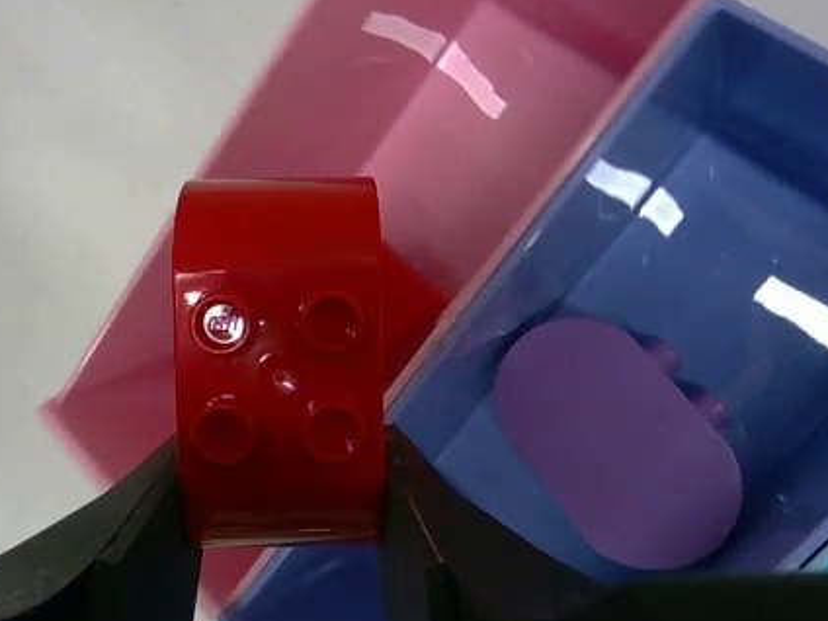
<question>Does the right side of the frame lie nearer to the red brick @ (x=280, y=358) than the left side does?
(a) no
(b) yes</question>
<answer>a</answer>
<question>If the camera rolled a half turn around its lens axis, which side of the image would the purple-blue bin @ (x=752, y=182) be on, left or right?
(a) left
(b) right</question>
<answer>a</answer>
